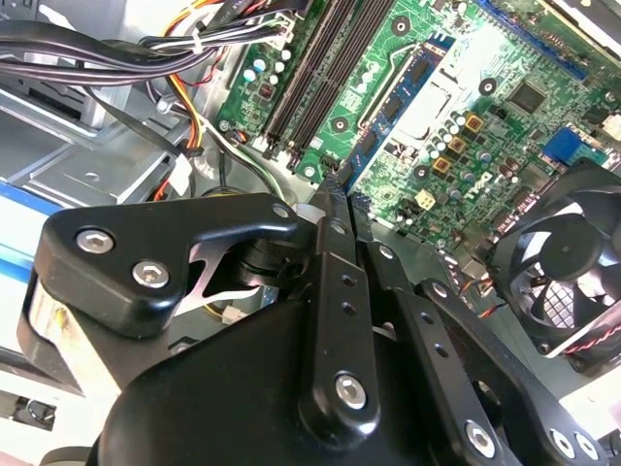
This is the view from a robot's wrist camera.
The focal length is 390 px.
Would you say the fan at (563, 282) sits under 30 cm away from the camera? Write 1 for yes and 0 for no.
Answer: 1
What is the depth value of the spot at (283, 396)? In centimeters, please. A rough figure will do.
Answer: Around 6 cm
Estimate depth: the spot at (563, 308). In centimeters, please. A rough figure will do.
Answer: Around 21 cm
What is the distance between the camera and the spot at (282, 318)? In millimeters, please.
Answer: Around 81 mm
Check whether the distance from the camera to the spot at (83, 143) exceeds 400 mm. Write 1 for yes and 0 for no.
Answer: 0
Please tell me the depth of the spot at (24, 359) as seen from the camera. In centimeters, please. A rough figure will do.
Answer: Around 20 cm
